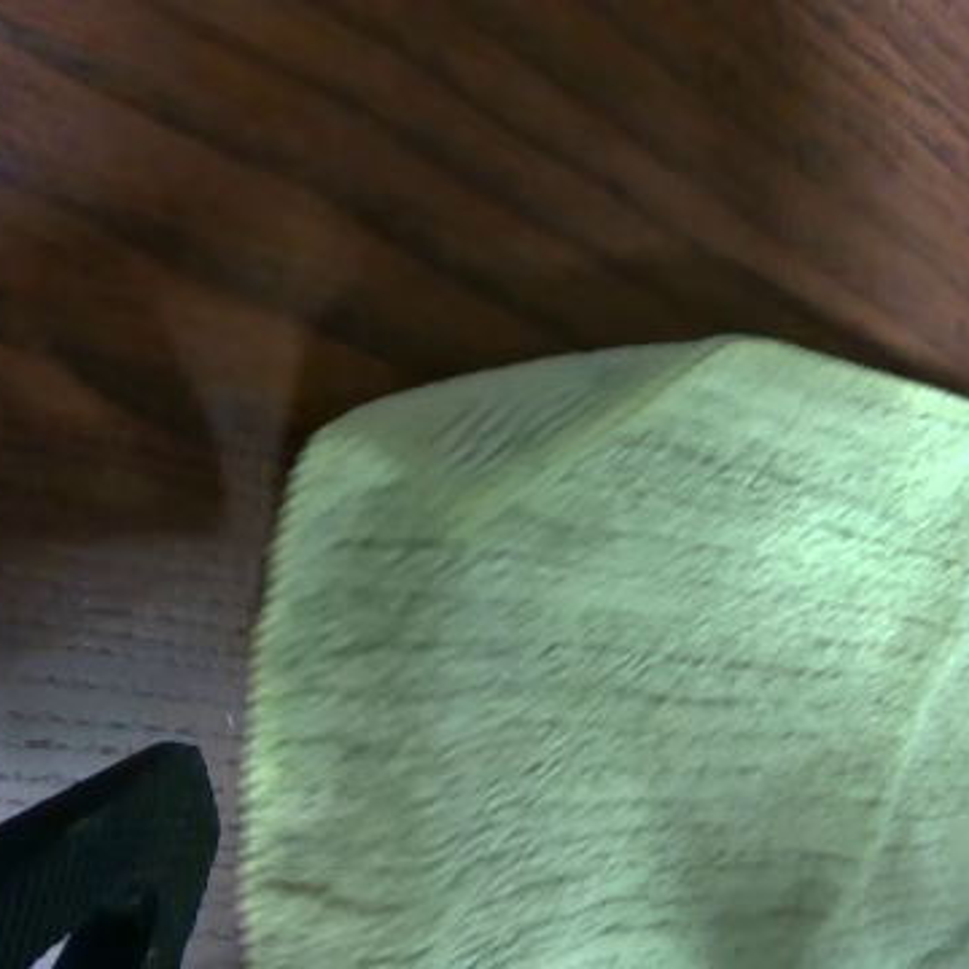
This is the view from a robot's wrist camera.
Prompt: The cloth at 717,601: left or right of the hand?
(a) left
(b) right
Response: b

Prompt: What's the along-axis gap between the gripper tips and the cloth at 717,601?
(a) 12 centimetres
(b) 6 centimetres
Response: b

